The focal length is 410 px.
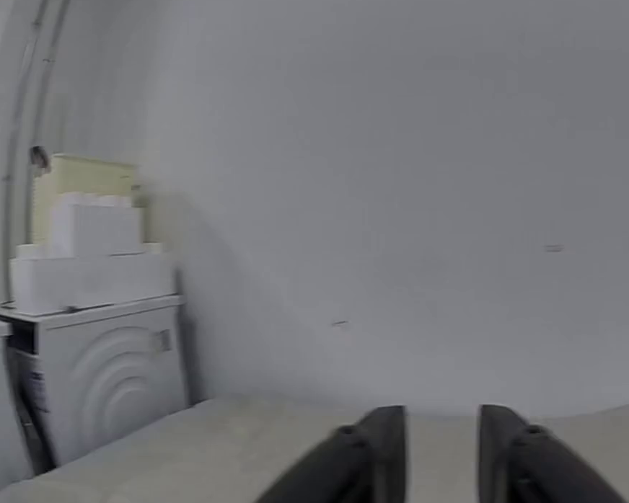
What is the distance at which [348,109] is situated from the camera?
4.036 feet

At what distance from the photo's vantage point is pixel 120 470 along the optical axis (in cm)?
81.9

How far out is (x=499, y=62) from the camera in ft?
3.27

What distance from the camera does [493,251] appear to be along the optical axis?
40.30 inches

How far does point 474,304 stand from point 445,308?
0.280 feet

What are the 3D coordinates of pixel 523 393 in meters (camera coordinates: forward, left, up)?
(0.982, -0.553, -0.405)

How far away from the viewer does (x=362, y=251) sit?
47.78 inches

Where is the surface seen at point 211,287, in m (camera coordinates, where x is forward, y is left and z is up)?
(1.514, 0.385, -0.134)

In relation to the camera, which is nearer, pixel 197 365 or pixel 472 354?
pixel 472 354

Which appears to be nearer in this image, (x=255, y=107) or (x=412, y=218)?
(x=412, y=218)

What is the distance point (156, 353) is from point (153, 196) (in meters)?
0.68

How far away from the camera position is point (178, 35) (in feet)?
5.43

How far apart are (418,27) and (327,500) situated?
131.2 cm

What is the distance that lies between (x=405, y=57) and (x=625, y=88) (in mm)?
661

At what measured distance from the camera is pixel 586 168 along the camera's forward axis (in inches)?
35.06

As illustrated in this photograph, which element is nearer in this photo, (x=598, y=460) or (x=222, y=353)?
(x=598, y=460)

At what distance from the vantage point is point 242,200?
1.44 m

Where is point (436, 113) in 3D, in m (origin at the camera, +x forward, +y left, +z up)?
(1.094, -0.336, 0.401)

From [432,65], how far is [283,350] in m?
1.02

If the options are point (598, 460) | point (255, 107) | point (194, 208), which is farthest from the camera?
point (194, 208)

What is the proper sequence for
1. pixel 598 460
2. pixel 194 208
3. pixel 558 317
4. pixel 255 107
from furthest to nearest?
pixel 194 208 > pixel 255 107 > pixel 558 317 > pixel 598 460

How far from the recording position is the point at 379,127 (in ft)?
3.87

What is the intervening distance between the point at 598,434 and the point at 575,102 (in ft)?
2.88
